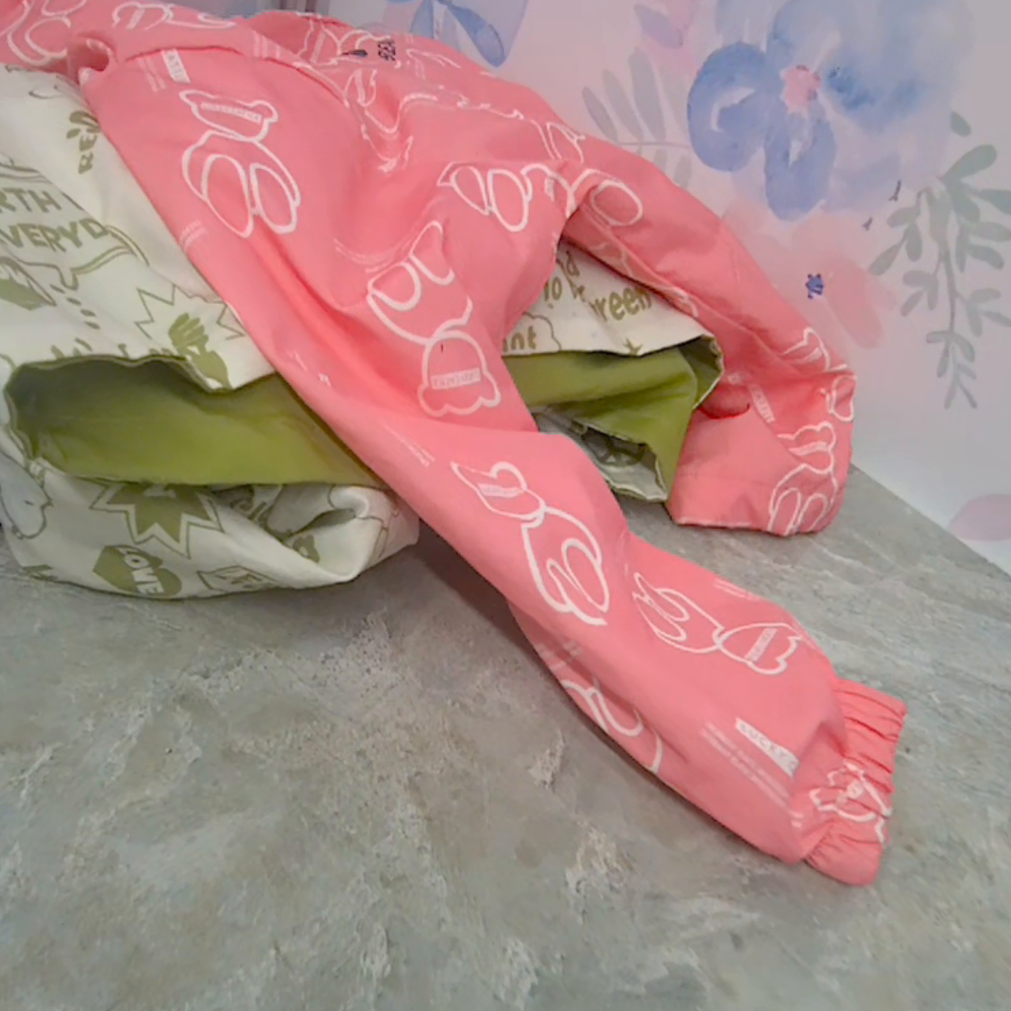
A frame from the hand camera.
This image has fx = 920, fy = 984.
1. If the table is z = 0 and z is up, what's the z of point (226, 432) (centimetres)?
7.0 centimetres
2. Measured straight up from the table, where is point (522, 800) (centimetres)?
0.0 centimetres
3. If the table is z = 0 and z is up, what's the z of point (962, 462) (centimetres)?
2.1 centimetres
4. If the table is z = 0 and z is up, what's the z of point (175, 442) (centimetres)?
6.9 centimetres
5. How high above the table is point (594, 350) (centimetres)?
6.6 centimetres
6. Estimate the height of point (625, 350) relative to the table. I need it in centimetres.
6.6 centimetres
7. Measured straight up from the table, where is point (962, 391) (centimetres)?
5.2 centimetres
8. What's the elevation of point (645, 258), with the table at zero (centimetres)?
9.4 centimetres
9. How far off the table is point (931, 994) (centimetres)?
0.0 centimetres
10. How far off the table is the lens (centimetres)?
23.2 centimetres
